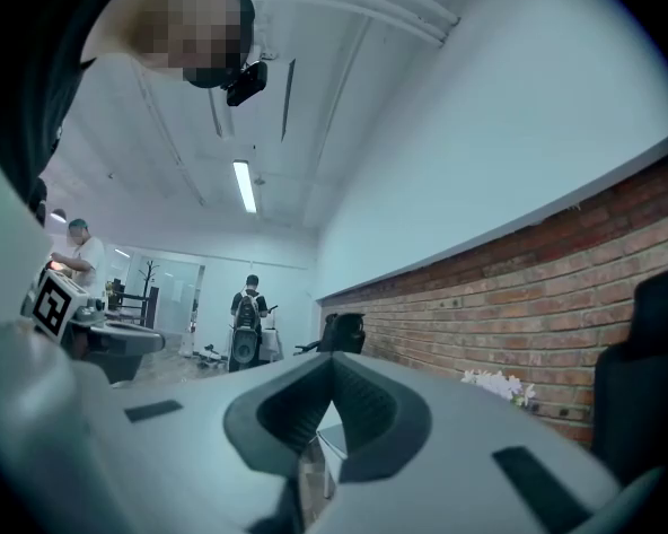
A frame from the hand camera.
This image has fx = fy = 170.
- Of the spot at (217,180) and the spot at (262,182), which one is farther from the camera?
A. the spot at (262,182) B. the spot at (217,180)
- B. the spot at (217,180)
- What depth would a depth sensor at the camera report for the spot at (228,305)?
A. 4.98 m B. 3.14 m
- B. 3.14 m
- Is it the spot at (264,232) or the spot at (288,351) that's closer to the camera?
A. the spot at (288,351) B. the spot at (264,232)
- A. the spot at (288,351)
